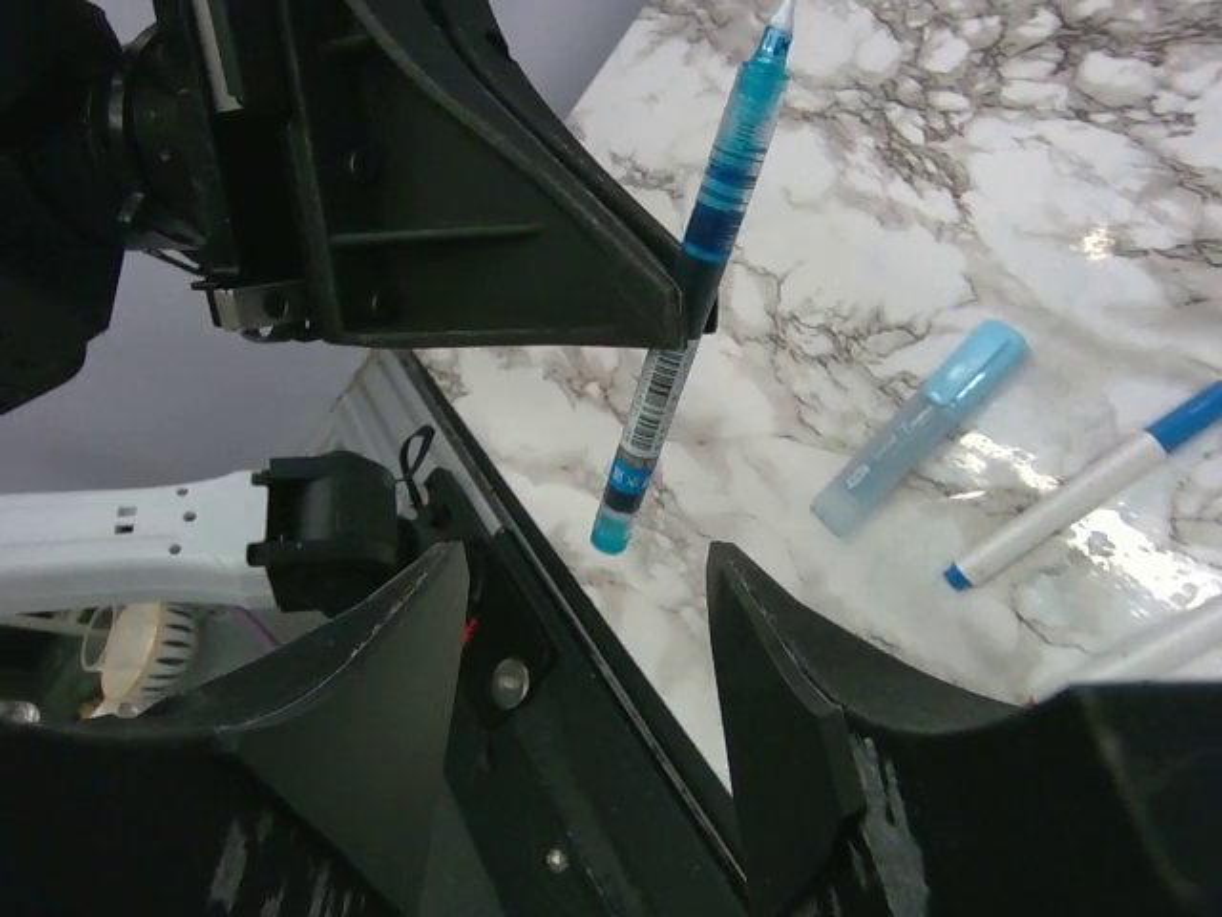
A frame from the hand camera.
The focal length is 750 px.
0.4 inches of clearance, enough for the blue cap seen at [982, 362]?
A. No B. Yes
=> A
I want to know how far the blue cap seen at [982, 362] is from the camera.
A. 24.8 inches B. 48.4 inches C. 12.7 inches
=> C
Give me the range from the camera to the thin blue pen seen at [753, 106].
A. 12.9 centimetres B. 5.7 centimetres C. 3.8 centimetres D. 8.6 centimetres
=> A
